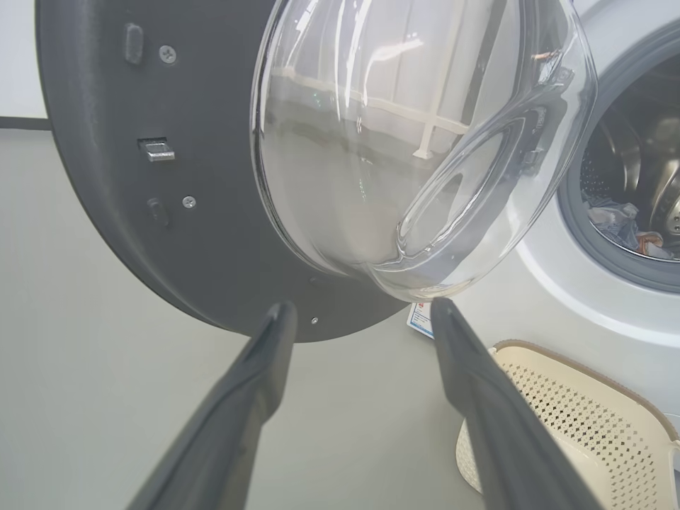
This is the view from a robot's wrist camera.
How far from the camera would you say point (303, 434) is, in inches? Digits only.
21.0

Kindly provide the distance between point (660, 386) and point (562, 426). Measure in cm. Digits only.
16.3

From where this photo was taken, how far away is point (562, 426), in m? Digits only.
0.550

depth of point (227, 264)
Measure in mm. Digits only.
234

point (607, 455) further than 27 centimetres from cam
yes

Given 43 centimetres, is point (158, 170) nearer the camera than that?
yes

